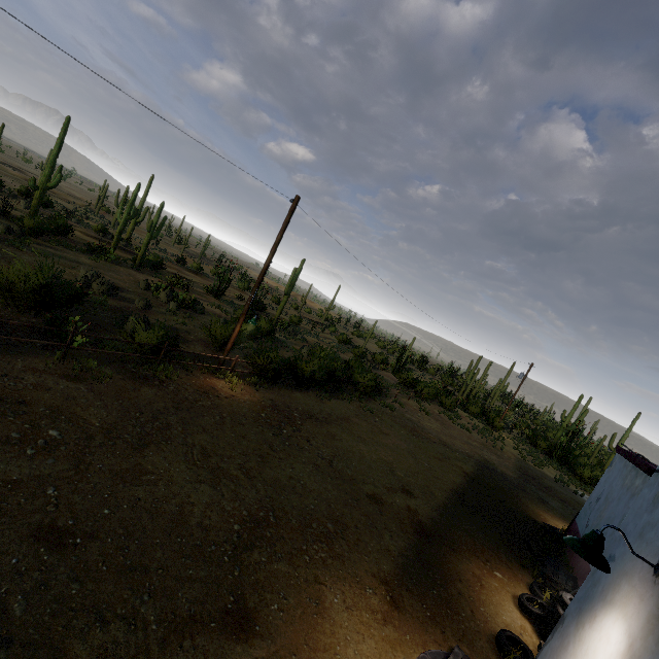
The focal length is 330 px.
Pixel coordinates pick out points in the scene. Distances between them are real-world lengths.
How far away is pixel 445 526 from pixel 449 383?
194 ft

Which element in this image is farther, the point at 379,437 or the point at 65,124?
the point at 65,124

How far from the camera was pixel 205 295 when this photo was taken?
35875mm

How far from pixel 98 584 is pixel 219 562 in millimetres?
1684

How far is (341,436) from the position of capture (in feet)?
41.3

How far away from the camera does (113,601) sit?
414 cm

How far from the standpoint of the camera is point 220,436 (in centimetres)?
878

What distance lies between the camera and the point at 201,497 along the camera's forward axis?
250 inches

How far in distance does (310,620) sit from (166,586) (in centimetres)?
226

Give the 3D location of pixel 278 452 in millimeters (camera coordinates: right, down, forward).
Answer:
(-1433, 3460, 9266)

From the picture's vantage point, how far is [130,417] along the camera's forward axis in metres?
7.89

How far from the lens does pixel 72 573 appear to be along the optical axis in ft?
13.8

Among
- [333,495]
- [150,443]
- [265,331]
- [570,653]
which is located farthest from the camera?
[265,331]

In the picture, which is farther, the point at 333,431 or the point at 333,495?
the point at 333,431

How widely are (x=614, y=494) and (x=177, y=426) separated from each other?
13808 millimetres

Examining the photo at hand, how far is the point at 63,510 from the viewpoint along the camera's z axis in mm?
4945

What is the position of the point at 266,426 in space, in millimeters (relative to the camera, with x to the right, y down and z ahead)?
(-2025, 3112, 10539)

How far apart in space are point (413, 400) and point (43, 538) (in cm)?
2624

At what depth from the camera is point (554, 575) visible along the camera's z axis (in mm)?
9023

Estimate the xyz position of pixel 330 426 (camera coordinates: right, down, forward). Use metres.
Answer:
(0.02, 3.86, 13.05)

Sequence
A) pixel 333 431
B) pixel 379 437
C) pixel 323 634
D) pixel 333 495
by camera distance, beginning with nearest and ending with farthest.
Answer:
pixel 323 634, pixel 333 495, pixel 333 431, pixel 379 437

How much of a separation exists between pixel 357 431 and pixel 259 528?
8.04 meters

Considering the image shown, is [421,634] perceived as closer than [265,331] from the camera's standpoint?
Yes
